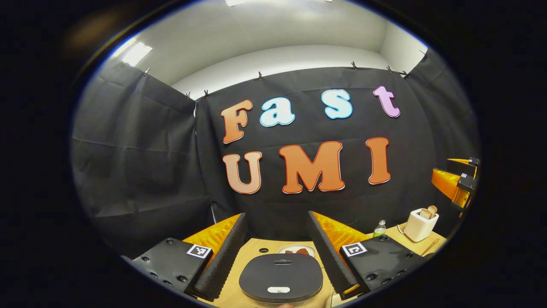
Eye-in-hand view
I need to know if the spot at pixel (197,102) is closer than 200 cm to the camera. yep
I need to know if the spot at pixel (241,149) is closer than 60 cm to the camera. nope
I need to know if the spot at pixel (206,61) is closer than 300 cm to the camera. yep
